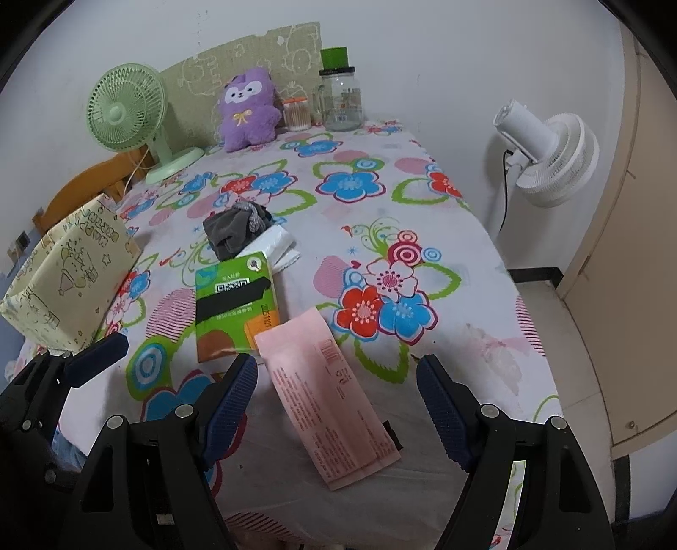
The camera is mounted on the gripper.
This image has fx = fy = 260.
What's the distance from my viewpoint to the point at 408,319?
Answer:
It's roughly 16.1 cm from the lens.
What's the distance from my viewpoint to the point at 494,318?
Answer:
It's roughly 15.1 cm from the lens.
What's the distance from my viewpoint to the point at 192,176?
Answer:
It's roughly 42.2 cm from the lens.
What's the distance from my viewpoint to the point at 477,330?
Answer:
It's roughly 14.8 cm from the lens.
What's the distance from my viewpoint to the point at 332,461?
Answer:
It's roughly 10.5 cm from the lens.
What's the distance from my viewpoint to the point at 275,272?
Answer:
It's roughly 20.2 cm from the lens.
